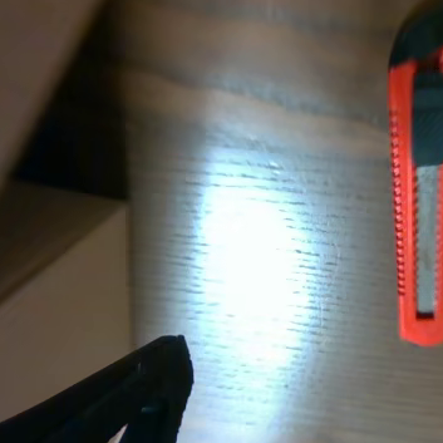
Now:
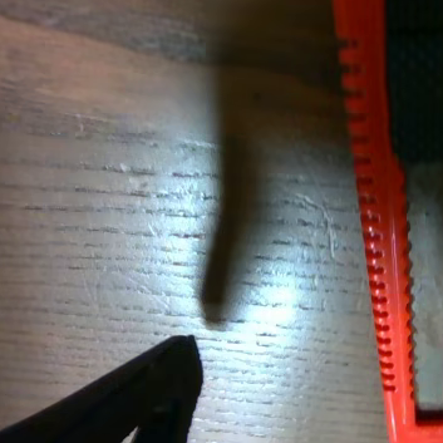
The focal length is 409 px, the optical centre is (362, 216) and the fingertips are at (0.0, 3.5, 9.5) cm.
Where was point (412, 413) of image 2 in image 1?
[414, 312]
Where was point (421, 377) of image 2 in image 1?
[420, 289]
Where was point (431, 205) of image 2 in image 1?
[428, 188]
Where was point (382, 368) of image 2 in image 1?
[398, 280]
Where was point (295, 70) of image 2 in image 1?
[365, 120]
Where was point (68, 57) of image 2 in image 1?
[253, 111]
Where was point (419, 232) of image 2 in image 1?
[422, 202]
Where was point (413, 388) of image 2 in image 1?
[415, 296]
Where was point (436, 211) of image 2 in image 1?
[430, 191]
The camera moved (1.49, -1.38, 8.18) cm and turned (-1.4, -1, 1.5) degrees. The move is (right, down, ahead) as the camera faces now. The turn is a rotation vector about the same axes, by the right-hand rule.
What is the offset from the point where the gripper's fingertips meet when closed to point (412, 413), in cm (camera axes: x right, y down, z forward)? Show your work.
Match in image 1: (414, 312)
Lens distortion: small
With the camera's turn undone = (414, 312) rotated by (1.4, 1, -1.5) degrees = (423, 300)
Parallax in y = 300 - 413 = -113 px
Pixels from centre = 300 - 216 = 84 px
Depth = (focal length × move down - pixels from centre × move ahead) / parallax = (409 × (-1.38) - 84 × 8.18) / (-113) = (-564.42 - 687.12) / (-113) = -1251.54 / (-113) = 11.1 cm
Right of the camera = (x - centre x) × depth / focal length = (412 - 362) × 11.1 / 409 = 1.4 cm
Down from the camera = (y - centre y) × depth / focal length = (413 - 216) × 11.1 / 409 = 5.3 cm
Offset = (right, down, depth) - fingertips = (1.4, 5.3, 11.1) - (0.0, 3.5, 9.5) = (1.4, 1.8, 1.6) cm
Between the fingers? no
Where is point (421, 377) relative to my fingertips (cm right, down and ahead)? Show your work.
Match in image 1: (420, 289)
Lens distortion: small
With the camera's turn undone = (420, 289) rotated by (1.4, 1, -1.5) degrees = (429, 277)
Parallax in y = 277 - 377 = -100 px
Pixels from centre = 277 - 216 = 61 px
Depth = (focal length × move down - pixels from centre × move ahead) / parallax = (409 × (-1.38) - 61 × 8.18) / (-100) = (-564.42 - 498.98) / (-100) = -1063.4 / (-100) = 10.6 cm
Right of the camera = (x - centre x) × depth / focal length = (421 - 362) × 10.6 / 409 = 1.5 cm
Down from the camera = (y - centre y) × depth / focal length = (377 - 216) × 10.6 / 409 = 4.2 cm
Offset = (right, down, depth) - fingertips = (1.5, 4.2, 10.6) - (0.0, 3.5, 9.5) = (1.5, 0.7, 1.1) cm
Between the fingers? maybe
